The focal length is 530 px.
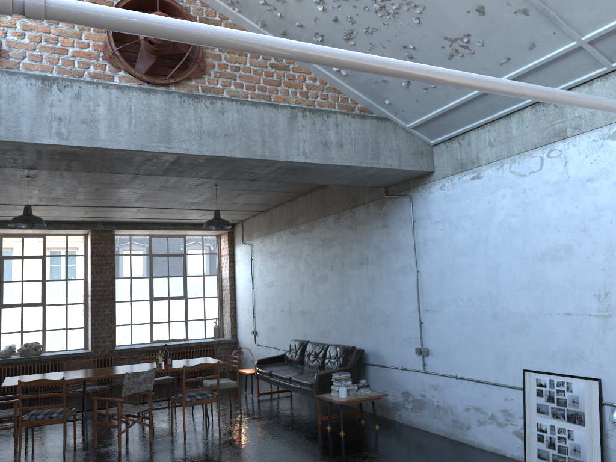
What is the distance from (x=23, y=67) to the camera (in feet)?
16.7

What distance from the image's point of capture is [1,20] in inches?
199

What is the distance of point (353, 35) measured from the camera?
5.66 metres

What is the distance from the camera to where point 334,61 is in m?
2.72

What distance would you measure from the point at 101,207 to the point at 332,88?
6.35 metres

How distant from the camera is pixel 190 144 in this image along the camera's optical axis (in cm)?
562

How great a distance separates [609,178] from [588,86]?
927 millimetres

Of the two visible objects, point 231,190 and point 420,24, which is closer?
point 420,24

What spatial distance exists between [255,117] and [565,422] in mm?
4492

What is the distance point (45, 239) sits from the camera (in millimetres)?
13113

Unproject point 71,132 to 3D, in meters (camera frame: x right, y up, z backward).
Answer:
(-2.27, 0.95, -5.11)

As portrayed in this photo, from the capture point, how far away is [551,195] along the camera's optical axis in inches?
214

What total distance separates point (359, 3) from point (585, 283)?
3472 millimetres

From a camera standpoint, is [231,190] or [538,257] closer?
[538,257]

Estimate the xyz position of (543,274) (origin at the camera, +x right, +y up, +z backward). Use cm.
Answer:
(244, -45, -552)

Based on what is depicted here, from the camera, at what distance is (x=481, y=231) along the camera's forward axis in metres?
6.30

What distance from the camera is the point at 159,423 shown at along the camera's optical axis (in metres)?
8.42

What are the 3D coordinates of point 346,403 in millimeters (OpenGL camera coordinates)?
(523, -2323, -7190)

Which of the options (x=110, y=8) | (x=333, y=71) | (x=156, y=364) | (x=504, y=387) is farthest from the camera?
(x=156, y=364)

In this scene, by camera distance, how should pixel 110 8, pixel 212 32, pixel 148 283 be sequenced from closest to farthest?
pixel 110 8 → pixel 212 32 → pixel 148 283

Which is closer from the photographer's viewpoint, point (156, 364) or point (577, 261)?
point (577, 261)

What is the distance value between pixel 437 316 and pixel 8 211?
29.2 ft

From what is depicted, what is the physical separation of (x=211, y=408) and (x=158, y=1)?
597 centimetres
